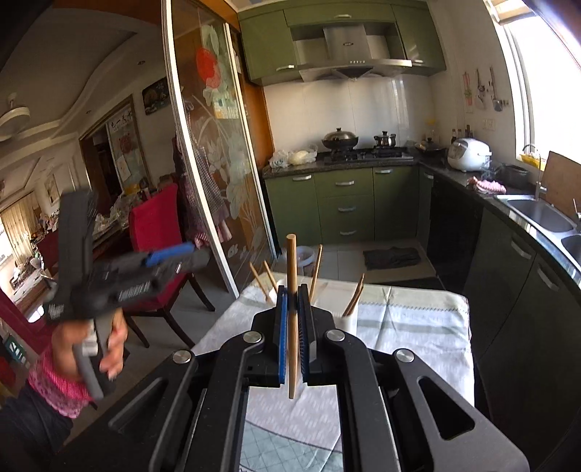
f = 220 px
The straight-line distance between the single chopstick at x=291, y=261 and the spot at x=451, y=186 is 1.32m.
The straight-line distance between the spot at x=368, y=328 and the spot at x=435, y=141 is 1.94m.
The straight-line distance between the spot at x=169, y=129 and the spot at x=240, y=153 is 1.55m.
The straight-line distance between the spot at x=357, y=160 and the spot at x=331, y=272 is 0.93m.
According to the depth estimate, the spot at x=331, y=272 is 1.79m from the camera.
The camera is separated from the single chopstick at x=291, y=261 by 0.13m.
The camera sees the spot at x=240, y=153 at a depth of 1.43m.
